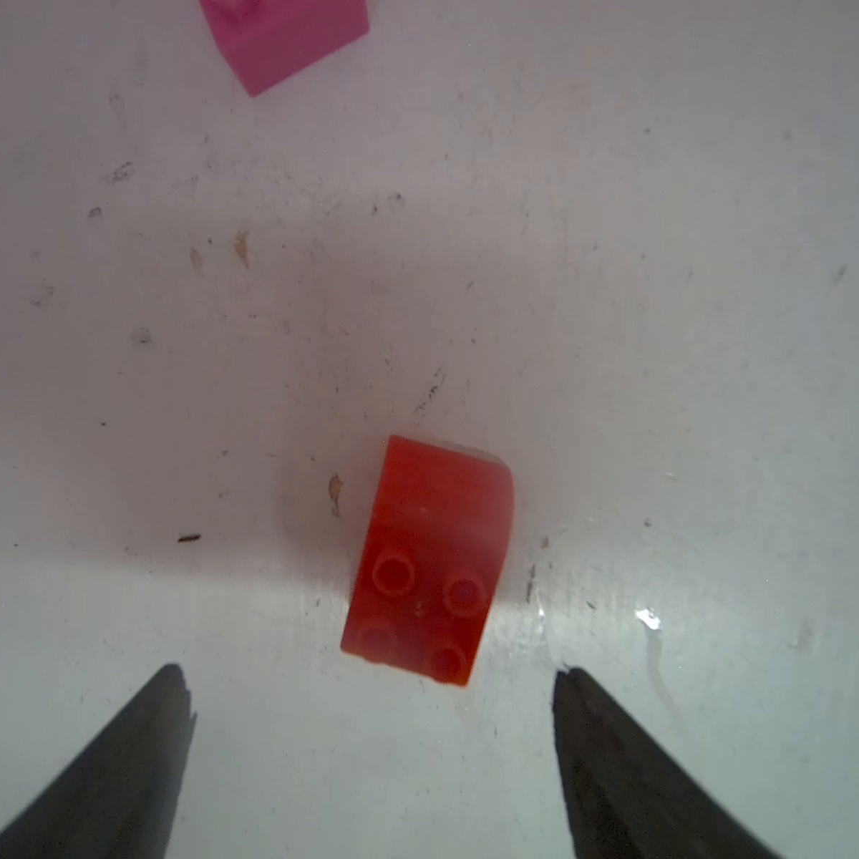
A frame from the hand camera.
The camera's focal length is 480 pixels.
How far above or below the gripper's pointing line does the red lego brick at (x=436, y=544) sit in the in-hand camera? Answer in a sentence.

The tool-frame vertical offset from the gripper line to the red lego brick at (x=436, y=544) comes out to 19 millimeters up.

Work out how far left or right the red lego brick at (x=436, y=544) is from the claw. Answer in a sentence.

In the left-right direction, the red lego brick at (x=436, y=544) is displaced from the claw by 16 millimeters right.

